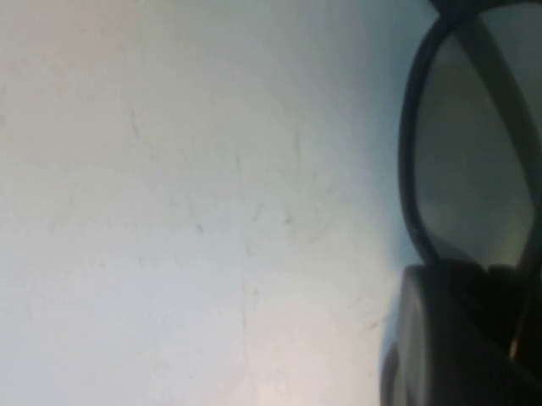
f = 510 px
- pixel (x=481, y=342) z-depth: 3.1in
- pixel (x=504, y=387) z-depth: 2.4in
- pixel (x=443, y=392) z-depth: 2.4in
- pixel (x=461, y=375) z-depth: 2.6in
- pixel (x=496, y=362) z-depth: 2.8in
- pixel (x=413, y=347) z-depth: 4.2in
